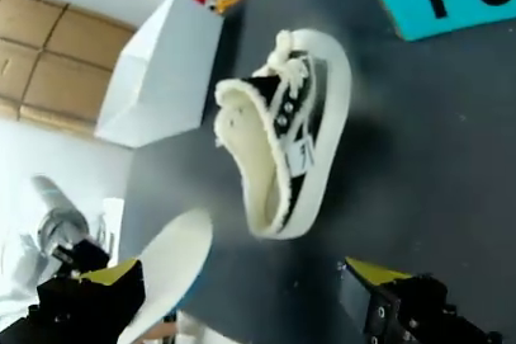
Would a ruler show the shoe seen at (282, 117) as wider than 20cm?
No.
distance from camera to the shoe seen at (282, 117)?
24.4cm or so.
